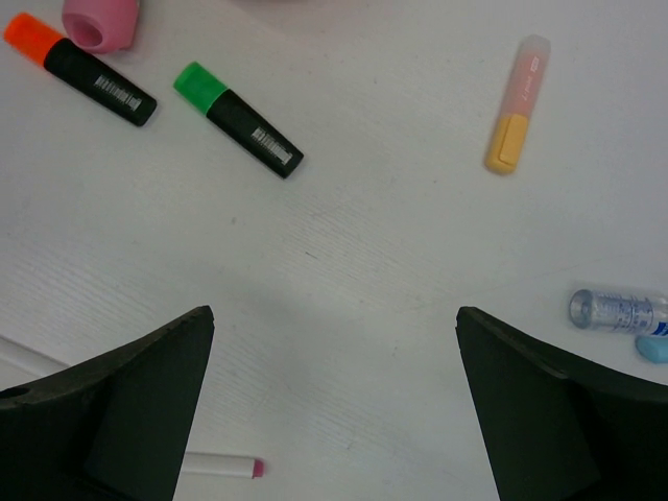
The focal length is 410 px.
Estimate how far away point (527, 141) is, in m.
0.336
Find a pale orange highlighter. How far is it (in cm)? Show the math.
Location: (517, 104)
Opposite edges: (502, 100), (533, 109)
Size in pixels = √((533 − 502)² + (109 − 100)²) = 32 px
Real size ≈ 2.5 cm
Depth = focal length × real size / size in pixels = 410 × 2.5 / 32 = 32.0 cm
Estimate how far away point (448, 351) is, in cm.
31.8
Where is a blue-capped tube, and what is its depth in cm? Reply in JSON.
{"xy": [618, 311], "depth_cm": 31.3}
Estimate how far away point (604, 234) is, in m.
0.341
